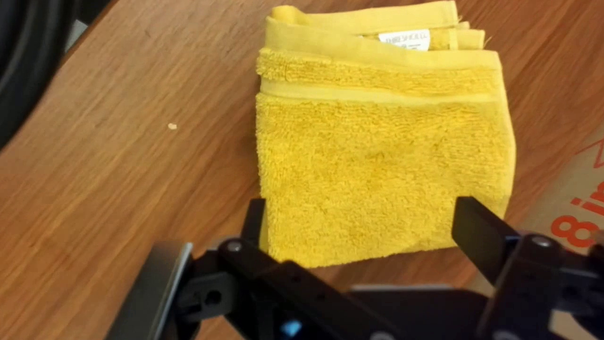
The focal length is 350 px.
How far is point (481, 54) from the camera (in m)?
0.24
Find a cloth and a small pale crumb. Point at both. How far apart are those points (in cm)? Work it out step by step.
Cloth: pixel (377, 150), depth ≈ 24.4 cm
Small pale crumb: pixel (171, 126), depth ≈ 24.4 cm
Gap in the image plane ≈ 14.6 cm
Depth gap = 24.4 − 24.4 = 0.0 cm
Distance = √(gap in the image plane² + depth gap²) = √(14.6² + 0.0²) = 14.6 cm
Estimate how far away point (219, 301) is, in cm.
11.5
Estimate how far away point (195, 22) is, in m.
0.23
